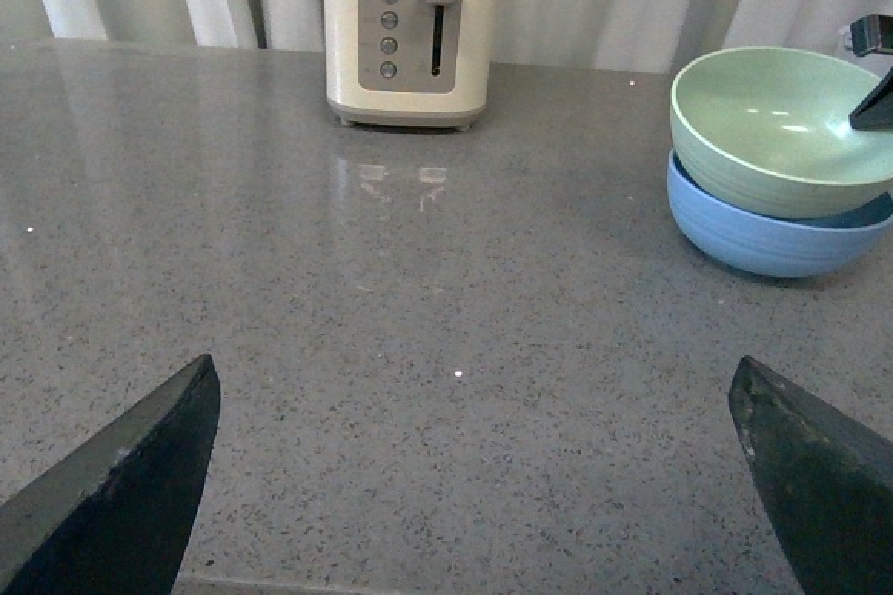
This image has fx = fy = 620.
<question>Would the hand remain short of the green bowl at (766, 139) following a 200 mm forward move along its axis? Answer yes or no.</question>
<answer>Yes</answer>
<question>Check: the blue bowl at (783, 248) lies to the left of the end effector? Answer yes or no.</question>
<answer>No</answer>
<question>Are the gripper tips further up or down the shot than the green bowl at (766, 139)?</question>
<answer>Down</answer>
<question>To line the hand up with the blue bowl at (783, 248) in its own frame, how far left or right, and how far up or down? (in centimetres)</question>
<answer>Right: 21.1 cm; down: 11.0 cm</answer>
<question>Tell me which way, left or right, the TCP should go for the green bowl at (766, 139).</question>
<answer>Right</answer>
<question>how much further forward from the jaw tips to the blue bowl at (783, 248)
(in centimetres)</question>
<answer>23.4 cm</answer>
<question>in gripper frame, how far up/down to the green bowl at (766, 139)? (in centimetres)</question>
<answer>Down: 7.7 cm</answer>
